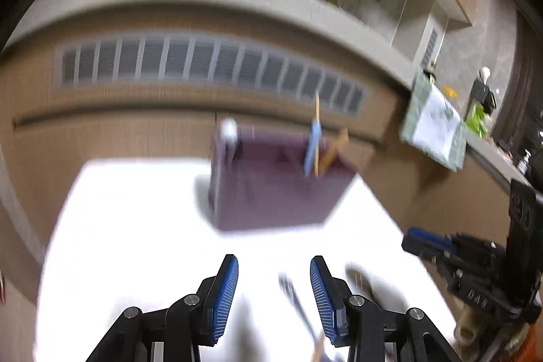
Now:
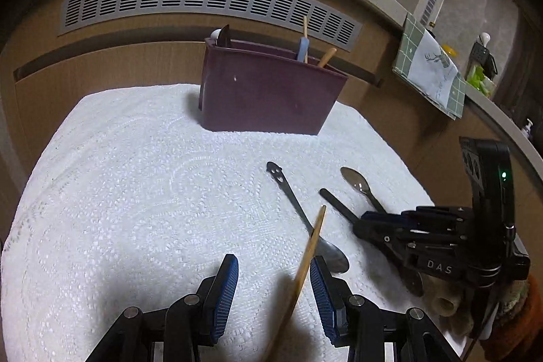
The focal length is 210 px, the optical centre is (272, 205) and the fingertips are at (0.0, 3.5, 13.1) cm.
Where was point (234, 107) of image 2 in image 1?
[246, 207]
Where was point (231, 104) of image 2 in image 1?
[243, 205]
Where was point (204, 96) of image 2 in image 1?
[218, 199]
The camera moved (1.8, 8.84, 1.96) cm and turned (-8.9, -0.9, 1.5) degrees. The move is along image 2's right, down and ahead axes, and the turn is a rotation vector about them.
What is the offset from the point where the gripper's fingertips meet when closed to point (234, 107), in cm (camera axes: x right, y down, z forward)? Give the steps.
In image 1: (246, 207)
Lens distortion: too large to triangulate
Estimated depth ≈ 22.3 cm
Right of the camera ≈ -4.5 cm
Down from the camera ≈ -11.5 cm
Offset = (right, down, depth) − fingertips = (-4.5, -11.5, 22.3) − (0.0, 3.5, 13.1) = (-4.5, -15.0, 9.2) cm
Between the fingers? no
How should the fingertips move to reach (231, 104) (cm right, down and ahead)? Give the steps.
In image 1: (243, 205)
Lens distortion: too large to triangulate
Estimated depth ≈ 21.9 cm
Right of the camera ≈ -4.7 cm
Down from the camera ≈ -11.7 cm
Offset = (right, down, depth) − fingertips = (-4.7, -11.7, 21.9) − (0.0, 3.5, 13.1) = (-4.7, -15.2, 8.8) cm
Between the fingers? no
